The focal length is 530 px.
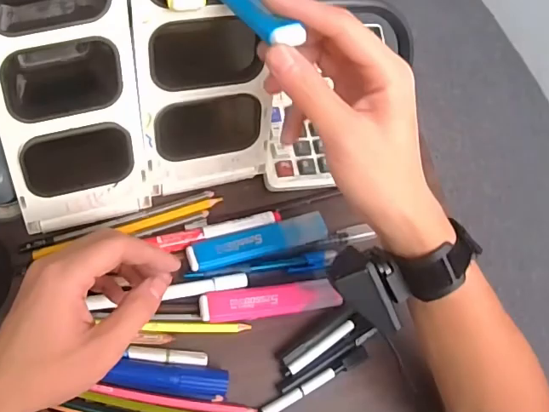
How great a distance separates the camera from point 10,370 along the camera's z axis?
275 mm

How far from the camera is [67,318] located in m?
0.293

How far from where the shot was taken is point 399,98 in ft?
0.991

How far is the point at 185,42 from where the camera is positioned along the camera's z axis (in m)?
0.377

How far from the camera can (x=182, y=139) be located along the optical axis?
0.411 meters

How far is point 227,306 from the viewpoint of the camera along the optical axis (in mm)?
411

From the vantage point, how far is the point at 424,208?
321mm

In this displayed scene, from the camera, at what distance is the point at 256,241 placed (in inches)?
17.12

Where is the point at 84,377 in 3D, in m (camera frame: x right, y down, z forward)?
(-0.113, 0.112, 0.304)

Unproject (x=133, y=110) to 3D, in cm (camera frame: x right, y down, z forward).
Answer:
(-10.3, -6.9, 37.1)

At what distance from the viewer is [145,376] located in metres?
0.377

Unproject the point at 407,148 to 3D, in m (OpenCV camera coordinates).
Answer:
(0.081, -0.032, 0.310)
